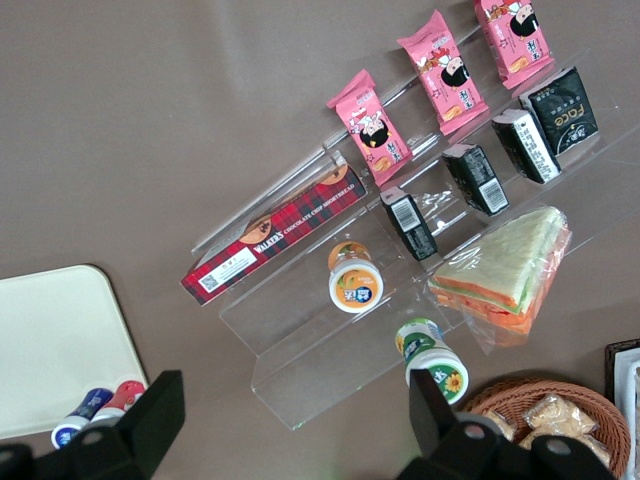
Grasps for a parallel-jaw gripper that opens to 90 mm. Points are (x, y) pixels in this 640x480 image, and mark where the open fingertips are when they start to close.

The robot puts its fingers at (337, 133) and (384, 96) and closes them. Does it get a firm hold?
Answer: Yes

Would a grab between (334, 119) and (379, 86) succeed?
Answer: Yes

